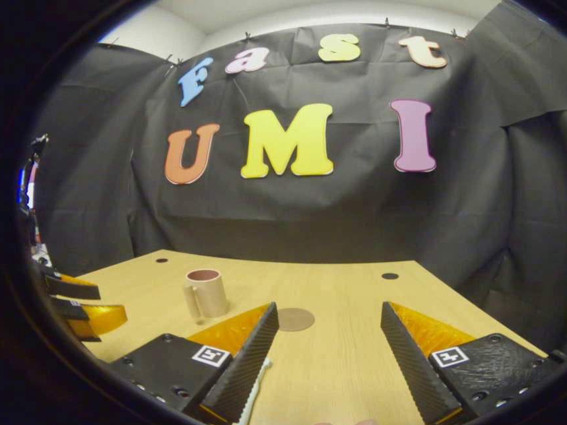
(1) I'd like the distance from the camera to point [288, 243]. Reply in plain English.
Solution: The depth at point [288, 243] is 74.1 cm.
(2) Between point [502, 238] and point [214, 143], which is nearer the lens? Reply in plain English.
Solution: Of point [214, 143] and point [502, 238], the camera is closer to point [502, 238].
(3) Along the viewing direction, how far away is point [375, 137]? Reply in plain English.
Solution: From the lens, point [375, 137] is about 61.5 cm away.
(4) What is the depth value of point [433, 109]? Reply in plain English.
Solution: In this image, the depth of point [433, 109] is roughly 53.0 cm.
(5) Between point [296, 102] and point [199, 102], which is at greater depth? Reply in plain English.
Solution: In terms of distance to the camera, between point [296, 102] and point [199, 102] the larger belongs to point [199, 102].
